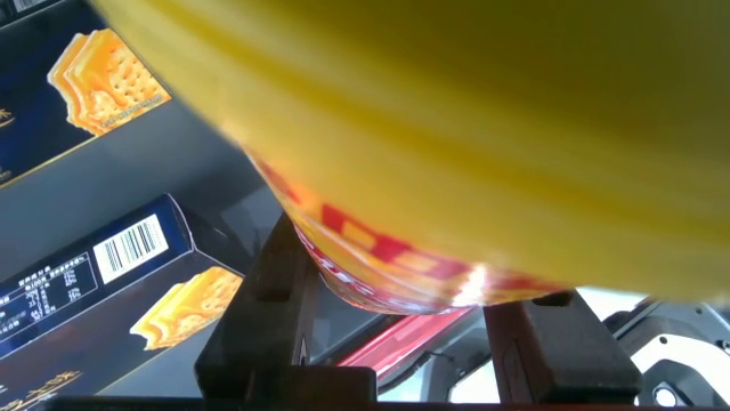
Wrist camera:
> Judging by depth only, is point (171, 320) nearer to the viewer than point (324, 348)?
A) Yes
B) No
A)
> Along the viewing direction, how far away is point (175, 257)?
A) 60 cm
B) 31 cm
C) 16 cm
D) 116 cm
C)
> Can you tell how far point (82, 363) is from the camera?
A) 11 cm
B) 19 cm
C) 7 cm
B)
> Work out how far point (8, 251) is from the camera's viewpoint.
A) 26 cm
B) 41 cm
C) 16 cm
D) 65 cm
A)
> What's the distance to point (194, 275) from the camera position?
A) 18 cm
B) 83 cm
C) 181 cm
D) 38 cm
A)
> Depth of point (339, 336) from the viewer?
A) 24 cm
B) 40 cm
C) 15 cm
D) 9 cm
A)
> Judging from the image, how far is point (171, 320) from point (339, 336)?
A) 16 cm
B) 42 cm
C) 26 cm
D) 10 cm
D)
